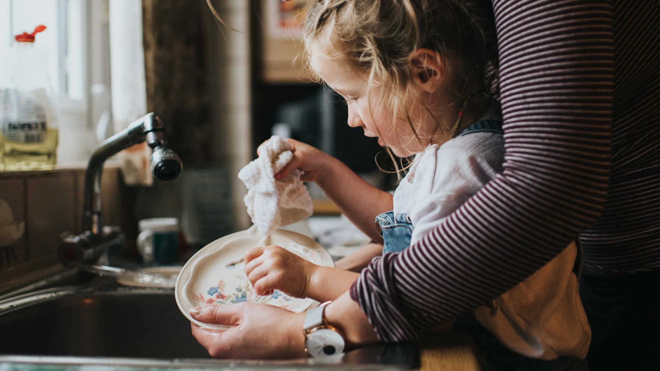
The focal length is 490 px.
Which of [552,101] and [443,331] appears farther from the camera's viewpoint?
[443,331]

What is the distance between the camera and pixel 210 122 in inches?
108

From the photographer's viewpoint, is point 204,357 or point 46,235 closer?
point 204,357

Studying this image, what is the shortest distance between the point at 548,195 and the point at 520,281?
0.09m

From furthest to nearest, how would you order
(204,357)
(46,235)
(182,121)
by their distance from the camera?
(182,121) → (46,235) → (204,357)

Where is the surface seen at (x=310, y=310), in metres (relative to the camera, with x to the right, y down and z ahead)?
(-0.02, 0.15, 0.59)

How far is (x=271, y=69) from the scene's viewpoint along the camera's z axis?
297 centimetres

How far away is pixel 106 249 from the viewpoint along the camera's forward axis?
47.9 inches

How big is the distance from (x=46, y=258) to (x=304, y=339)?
0.84 m

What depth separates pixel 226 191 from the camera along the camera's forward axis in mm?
2008

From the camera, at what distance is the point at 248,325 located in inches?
23.7

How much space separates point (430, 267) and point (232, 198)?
5.37ft

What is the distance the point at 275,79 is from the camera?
9.75 feet

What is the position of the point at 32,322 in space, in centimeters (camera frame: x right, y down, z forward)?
(-54, 25, 90)

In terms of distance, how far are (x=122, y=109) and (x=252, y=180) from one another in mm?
1150

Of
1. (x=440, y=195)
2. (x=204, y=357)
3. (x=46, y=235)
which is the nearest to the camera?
(x=440, y=195)

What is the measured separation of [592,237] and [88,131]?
1.58 meters

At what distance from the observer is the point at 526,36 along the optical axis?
480 millimetres

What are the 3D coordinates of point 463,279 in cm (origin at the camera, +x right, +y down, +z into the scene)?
(13, 9, 49)

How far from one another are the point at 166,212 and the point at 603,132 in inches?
62.6

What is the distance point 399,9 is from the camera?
0.64 meters

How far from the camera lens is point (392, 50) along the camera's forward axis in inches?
26.3

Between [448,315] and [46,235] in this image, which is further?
[46,235]
